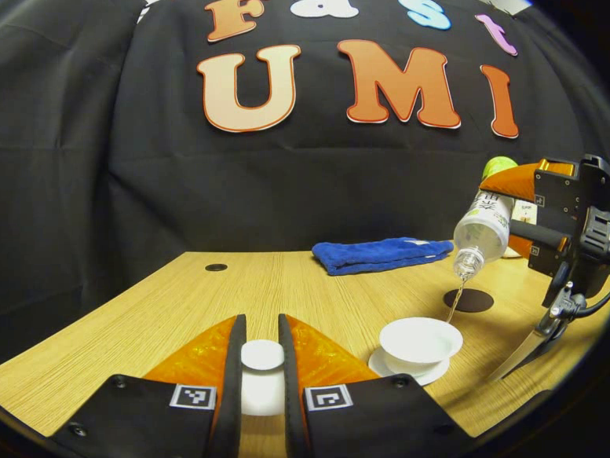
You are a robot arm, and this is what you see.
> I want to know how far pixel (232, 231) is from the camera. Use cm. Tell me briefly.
It's 74.5 cm away.
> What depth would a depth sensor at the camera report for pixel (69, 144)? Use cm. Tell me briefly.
Estimated at 41.3 cm.
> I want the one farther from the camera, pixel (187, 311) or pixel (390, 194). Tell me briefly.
Probably pixel (390, 194).
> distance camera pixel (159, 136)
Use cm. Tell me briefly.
Approximately 64.9 cm.
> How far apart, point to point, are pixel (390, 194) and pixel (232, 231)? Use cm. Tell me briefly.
Roughly 49.3 cm in a straight line.
